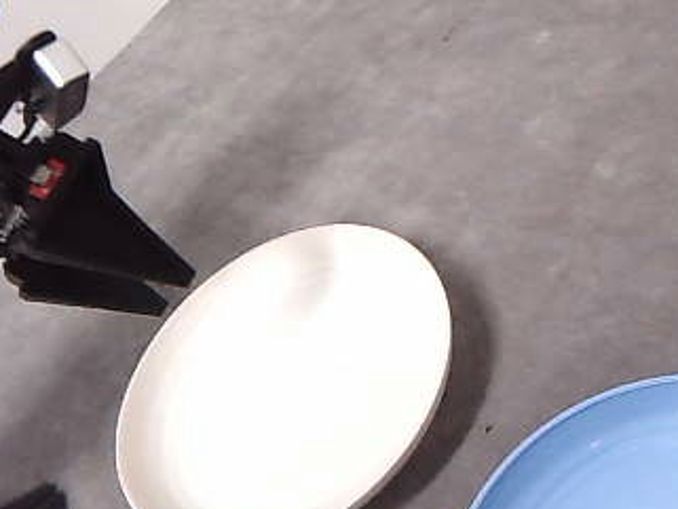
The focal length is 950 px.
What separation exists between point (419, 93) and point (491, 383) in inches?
9.64

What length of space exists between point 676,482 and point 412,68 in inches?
14.47

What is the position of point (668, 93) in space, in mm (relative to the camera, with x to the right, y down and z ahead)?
(187, -91, 531)

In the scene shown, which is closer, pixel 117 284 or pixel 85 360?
pixel 117 284

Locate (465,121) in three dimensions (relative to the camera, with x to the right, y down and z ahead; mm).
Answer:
(80, -84, 600)

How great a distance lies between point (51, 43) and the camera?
46.4 cm

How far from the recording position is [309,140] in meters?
0.666

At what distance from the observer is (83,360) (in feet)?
2.076

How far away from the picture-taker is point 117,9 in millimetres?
1566

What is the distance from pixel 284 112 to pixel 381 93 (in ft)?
0.261

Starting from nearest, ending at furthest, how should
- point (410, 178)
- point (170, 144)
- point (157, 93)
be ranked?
point (410, 178)
point (170, 144)
point (157, 93)

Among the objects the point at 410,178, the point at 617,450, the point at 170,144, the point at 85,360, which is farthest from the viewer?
the point at 170,144

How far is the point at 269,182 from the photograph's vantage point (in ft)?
2.158

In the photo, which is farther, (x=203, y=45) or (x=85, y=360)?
(x=203, y=45)

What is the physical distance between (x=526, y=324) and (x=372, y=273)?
9.6cm

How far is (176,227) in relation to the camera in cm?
67.7

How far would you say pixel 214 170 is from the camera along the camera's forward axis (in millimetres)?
696

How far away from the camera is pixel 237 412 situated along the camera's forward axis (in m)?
0.528

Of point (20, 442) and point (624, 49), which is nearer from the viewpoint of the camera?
point (624, 49)

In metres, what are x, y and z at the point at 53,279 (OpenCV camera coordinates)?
(-0.142, 0.013, 0.492)

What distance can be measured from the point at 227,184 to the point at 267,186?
0.122 ft

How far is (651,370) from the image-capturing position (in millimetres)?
428
